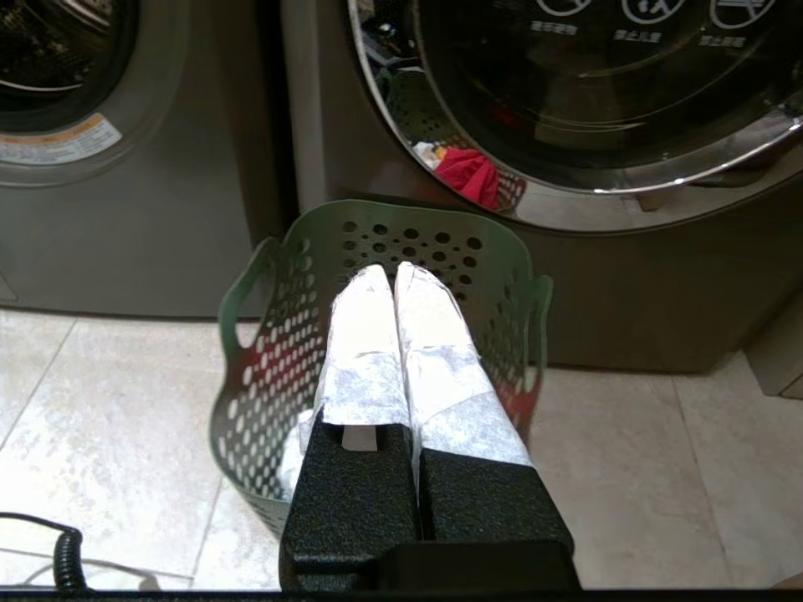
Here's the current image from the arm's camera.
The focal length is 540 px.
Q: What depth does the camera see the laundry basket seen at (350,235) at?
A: 70 centimetres
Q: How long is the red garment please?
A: 7 centimetres
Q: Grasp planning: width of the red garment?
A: 5 centimetres
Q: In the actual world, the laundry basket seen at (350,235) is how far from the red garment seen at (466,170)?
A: 17 centimetres
